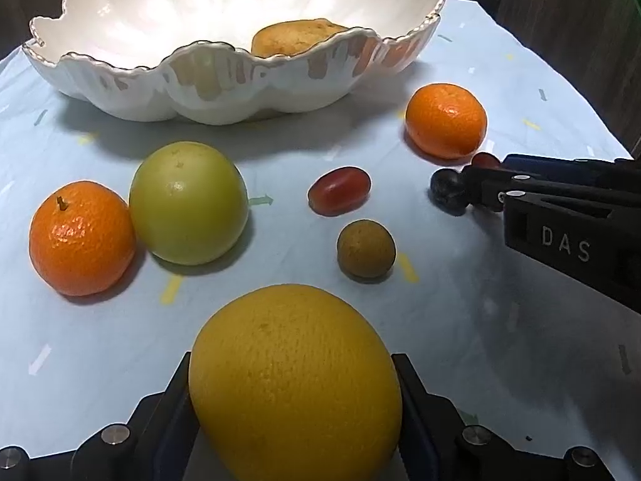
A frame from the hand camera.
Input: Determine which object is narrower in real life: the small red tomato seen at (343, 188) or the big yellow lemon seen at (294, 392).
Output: the small red tomato
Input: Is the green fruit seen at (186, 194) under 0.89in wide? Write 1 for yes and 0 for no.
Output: 0
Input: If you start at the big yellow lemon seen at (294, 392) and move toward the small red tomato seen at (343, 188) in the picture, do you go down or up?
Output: up
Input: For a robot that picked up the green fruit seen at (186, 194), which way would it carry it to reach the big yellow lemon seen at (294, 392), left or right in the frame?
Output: right
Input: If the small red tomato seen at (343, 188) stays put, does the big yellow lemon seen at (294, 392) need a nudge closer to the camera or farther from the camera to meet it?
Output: farther
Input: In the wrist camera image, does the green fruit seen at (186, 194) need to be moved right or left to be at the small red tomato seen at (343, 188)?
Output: right
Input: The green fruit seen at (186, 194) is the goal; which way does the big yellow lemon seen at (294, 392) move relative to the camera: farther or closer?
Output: farther
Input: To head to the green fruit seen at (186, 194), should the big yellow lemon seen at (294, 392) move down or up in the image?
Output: up
